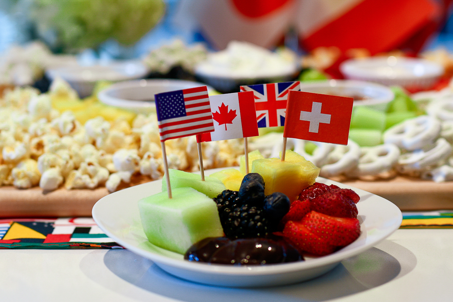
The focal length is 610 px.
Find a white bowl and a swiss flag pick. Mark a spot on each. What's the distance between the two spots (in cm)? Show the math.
White bowl: pixel (143, 93), depth ~ 55.9 cm
Swiss flag pick: pixel (318, 117), depth ~ 34.6 cm
Offset across the image ~ 13.3 cm
Depth offset = 55.9 - 34.6 = 21.3 cm
Straight-line distance = sqrt(offset across the image**2 + depth offset**2) = sqrt(13.3**2 + 21.3**2) = 25.1 cm
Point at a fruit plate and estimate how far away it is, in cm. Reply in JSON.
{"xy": [135, 239], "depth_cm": 30.8}
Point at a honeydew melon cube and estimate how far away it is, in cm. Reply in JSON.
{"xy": [178, 219], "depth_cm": 29.7}
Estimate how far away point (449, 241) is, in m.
0.360
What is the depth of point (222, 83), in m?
0.622
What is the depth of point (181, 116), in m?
0.320
